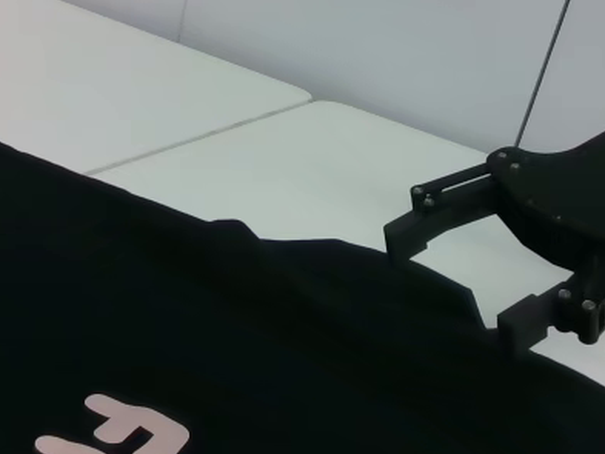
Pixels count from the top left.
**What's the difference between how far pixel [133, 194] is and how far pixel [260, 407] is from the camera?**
About 16.2 cm.

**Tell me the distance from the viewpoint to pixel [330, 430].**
About 37.6 cm.

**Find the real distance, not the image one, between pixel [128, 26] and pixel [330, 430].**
About 61.8 cm.

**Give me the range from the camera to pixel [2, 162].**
About 54.5 cm.

